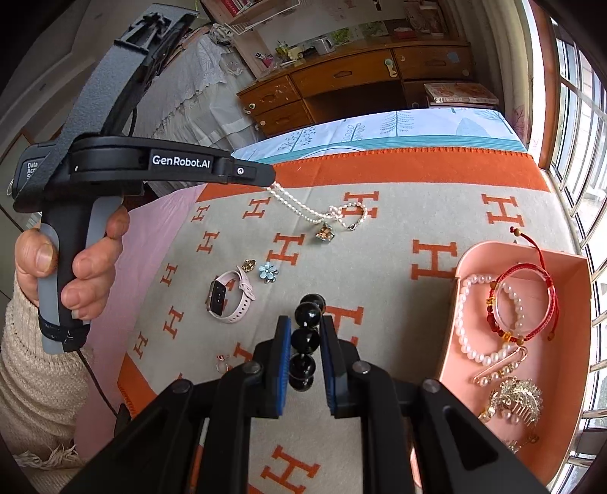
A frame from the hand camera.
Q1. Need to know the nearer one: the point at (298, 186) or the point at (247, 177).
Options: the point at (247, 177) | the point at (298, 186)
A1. the point at (247, 177)

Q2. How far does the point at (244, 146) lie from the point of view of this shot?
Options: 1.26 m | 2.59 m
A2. 1.26 m

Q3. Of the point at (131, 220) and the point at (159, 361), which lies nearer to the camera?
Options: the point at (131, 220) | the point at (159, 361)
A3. the point at (159, 361)

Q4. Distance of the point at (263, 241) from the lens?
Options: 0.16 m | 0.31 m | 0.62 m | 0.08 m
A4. 0.31 m

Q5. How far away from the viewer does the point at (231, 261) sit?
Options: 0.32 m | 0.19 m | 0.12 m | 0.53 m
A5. 0.32 m

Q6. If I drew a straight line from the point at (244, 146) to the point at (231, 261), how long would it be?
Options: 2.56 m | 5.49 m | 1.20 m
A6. 1.20 m

